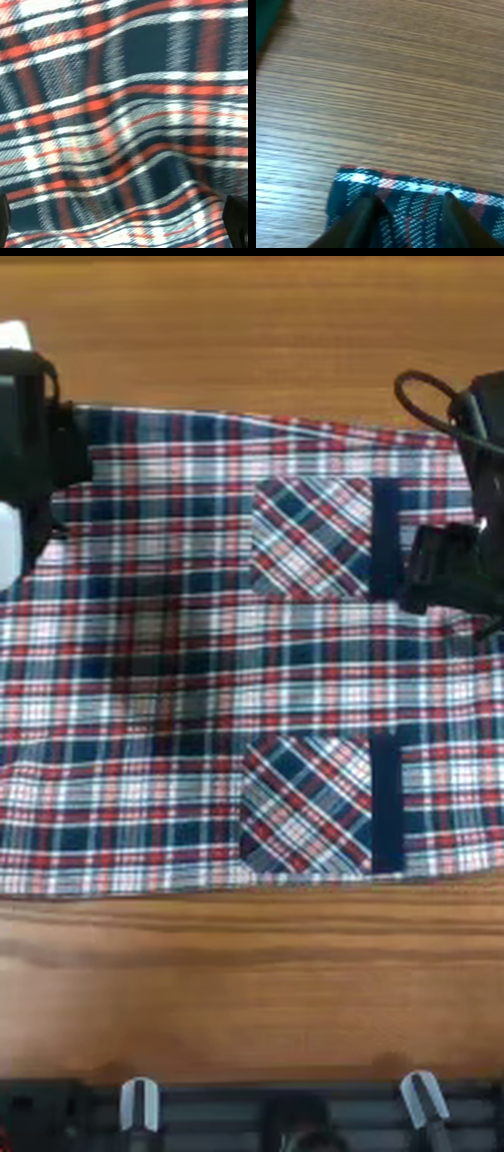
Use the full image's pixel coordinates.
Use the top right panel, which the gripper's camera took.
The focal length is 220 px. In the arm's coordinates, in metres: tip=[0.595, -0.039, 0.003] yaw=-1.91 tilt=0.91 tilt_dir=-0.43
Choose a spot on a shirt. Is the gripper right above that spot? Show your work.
Shirt: at (499, 209)
Where the gripper would land: (406, 206)
Offset right in the picture ≈ 0.044 m
Offset up in the picture ≈ -0.001 m
Picture right, in the arm's axes = (cos(yaw), sin(yaw)) = (cos(-1.91), sin(-1.91)) = (-0.333, -0.943)
Picture up, in the arm's axes = (-sin(yaw), cos(yaw)) = (0.943, -0.333)
Move = offset right × picture right + offset up × picture up = 0.044 × (-0.333, -0.943) + (-0.001) × (0.943, -0.333) = (-0.016, -0.041) m
Target = tip + move = (0.595, -0.039) + (-0.016, -0.041) = (0.579, -0.080) m
Distance to move = √((-0.016)² + (-0.041)²) = 0.044 m
Lined up (within 0.02 m)? 0.044 ≥ 0.02, so no
